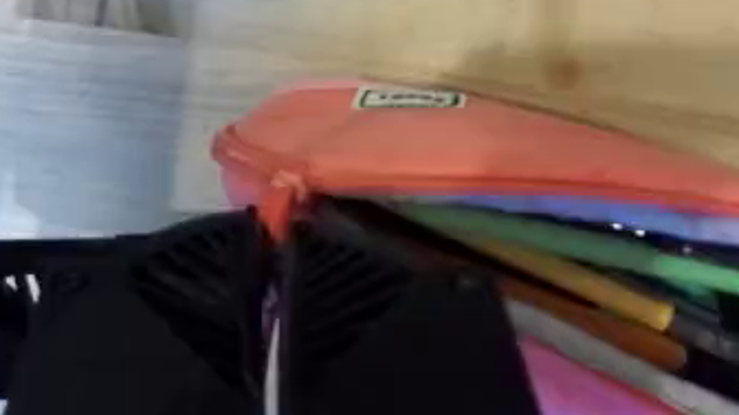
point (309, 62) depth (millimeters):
329
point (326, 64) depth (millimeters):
328
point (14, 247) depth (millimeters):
244
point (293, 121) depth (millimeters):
253
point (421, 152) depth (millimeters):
230
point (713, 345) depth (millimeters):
257
